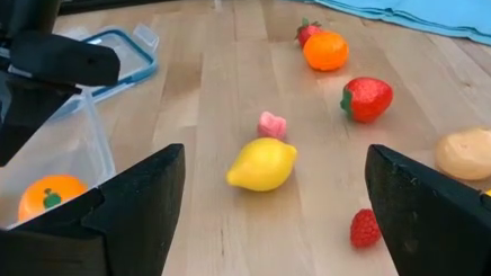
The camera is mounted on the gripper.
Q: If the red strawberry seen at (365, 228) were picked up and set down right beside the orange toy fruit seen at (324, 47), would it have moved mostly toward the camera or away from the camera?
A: Away from the camera.
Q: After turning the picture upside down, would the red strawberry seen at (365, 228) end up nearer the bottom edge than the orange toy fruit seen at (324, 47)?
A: No.
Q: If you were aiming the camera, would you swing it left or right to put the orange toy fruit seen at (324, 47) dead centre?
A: Right.
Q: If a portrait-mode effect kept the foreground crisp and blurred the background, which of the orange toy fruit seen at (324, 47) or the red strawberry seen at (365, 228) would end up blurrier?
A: The orange toy fruit.
